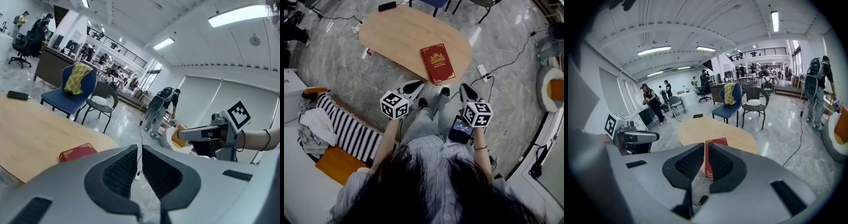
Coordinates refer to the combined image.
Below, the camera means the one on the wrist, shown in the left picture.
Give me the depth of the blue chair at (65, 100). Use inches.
approx. 30.5 inches
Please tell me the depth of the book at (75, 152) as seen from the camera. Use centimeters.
approx. 36.0 centimeters
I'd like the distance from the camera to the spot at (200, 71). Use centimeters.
approx. 273.2 centimeters
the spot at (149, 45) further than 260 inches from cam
no
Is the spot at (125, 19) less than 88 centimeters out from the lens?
no
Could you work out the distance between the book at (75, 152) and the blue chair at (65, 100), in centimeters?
approx. 69.4 centimeters
